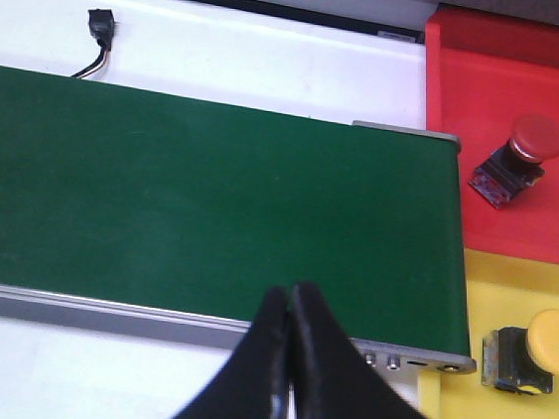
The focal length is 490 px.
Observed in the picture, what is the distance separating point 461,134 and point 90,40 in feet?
1.134

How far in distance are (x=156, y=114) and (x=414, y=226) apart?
0.186 m

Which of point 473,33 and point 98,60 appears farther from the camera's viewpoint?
point 473,33

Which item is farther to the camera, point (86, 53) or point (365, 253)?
point (86, 53)

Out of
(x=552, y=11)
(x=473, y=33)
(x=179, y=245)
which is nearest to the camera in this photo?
(x=179, y=245)

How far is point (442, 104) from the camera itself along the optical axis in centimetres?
45.0

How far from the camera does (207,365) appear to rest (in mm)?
327

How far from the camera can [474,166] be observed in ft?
1.377

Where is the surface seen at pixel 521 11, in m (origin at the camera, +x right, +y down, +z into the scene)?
(0.216, -0.176, 0.428)

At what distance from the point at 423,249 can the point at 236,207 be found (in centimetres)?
11.8

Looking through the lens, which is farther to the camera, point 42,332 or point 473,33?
point 473,33

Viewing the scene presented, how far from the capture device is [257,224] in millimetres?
301

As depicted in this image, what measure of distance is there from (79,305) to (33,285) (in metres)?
0.027

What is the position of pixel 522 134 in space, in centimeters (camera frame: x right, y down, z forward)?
(17.2, -5.3, 34.4)

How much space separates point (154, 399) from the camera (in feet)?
1.034

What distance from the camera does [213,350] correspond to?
0.331m

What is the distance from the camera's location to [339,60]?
46.6 centimetres

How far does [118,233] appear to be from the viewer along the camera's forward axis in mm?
290

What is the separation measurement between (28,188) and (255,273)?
0.478 ft

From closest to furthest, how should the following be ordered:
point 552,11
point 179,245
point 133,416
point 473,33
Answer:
point 179,245 → point 133,416 → point 552,11 → point 473,33

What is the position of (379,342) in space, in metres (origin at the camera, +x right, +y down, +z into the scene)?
(0.055, 0.073, 0.273)

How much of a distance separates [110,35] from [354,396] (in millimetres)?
449

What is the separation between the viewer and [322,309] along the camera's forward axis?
3.89 inches
